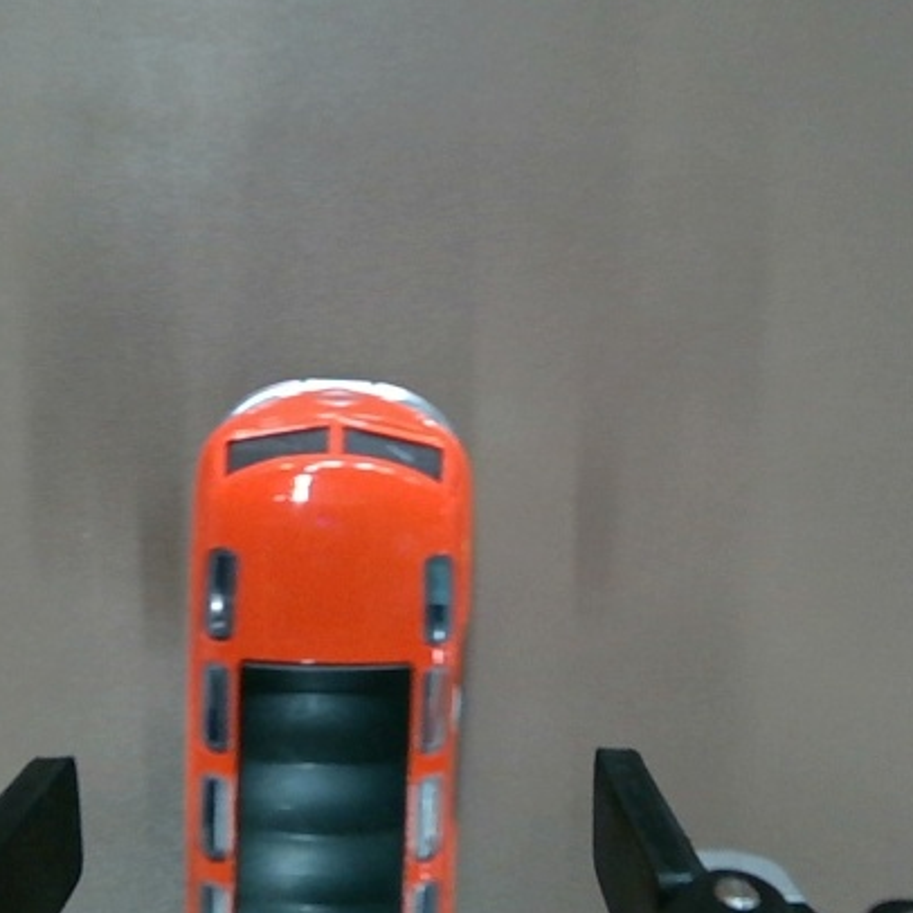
What's the distance from the claw tips to the dark roof near (322, 817)?
3.3 cm

